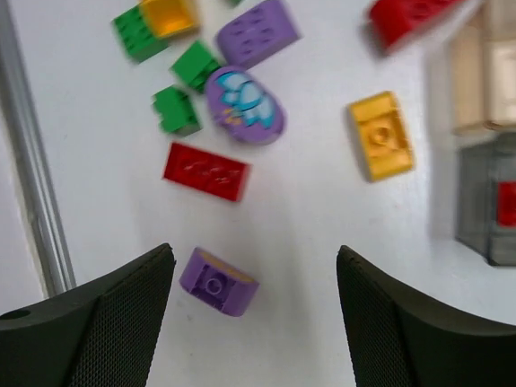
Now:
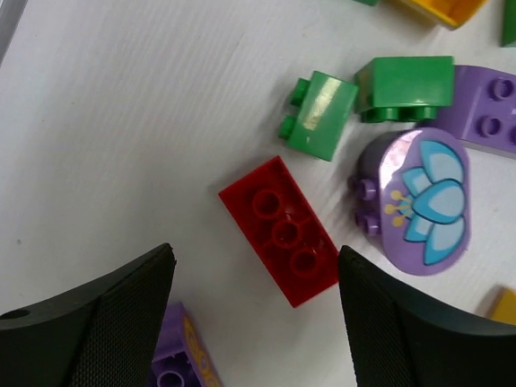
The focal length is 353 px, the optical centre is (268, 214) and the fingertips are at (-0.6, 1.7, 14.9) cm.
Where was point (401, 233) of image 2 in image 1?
[243, 125]
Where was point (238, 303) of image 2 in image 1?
[223, 227]
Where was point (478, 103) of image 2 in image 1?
[234, 41]
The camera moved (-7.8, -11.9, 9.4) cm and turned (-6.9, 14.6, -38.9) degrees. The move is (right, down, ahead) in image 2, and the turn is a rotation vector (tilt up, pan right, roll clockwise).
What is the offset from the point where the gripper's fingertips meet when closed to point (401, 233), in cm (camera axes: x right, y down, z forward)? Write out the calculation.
Same point in image 1: (243, 125)
Lens distortion: small
With the camera's turn undone = (243, 125) rotated by (6.9, -14.6, 38.9) degrees = (235, 52)
Parallax in y = 52 - 233 = -181 px
Pixels from centre = 52 - 214 = -162 px
Depth = (focal length * move down - pixels from centre * move ahead) / parallax = (353 * (-11.9) - (-162) * 9.4) / (-181) = (-4200.7 - (-1522.8)) / (-181) = -2677.9 / (-181) = 14.8 cm
Right of the camera = (x - centre x) * depth / focal length = (401 - 268) * 14.8 / 353 = 5.6 cm
Down from the camera = (y - centre y) * depth / focal length = (233 - 214) * 14.8 / 353 = 0.8 cm
Offset = (right, down, depth) - fingertips = (5.6, 0.8, 14.8) - (-0.6, 1.7, 14.9) = (6.2, -0.9, -0.1) cm
Between the fingers? no
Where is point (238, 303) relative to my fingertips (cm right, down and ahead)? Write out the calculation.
Same point in image 1: (223, 227)
Lens distortion: small
With the camera's turn undone = (223, 227) rotated by (6.9, -14.6, 38.9) degrees = (149, 122)
Parallax in y = 122 - 303 = -181 px
Pixels from centre = 122 - 214 = -92 px
Depth = (focal length * move down - pixels from centre * move ahead) / parallax = (353 * (-11.9) - (-92) * 9.4) / (-181) = (-4200.7 - (-864.8)) / (-181) = -3335.9 / (-181) = 18.4 cm
Right of the camera = (x - centre x) * depth / focal length = (238 - 268) * 18.4 / 353 = -1.6 cm
Down from the camera = (y - centre y) * depth / focal length = (303 - 214) * 18.4 / 353 = 4.6 cm
Offset = (right, down, depth) - fingertips = (-1.6, 4.6, 18.4) - (-0.6, 1.7, 14.9) = (-1.0, 2.9, 3.5) cm
Between the fingers? no
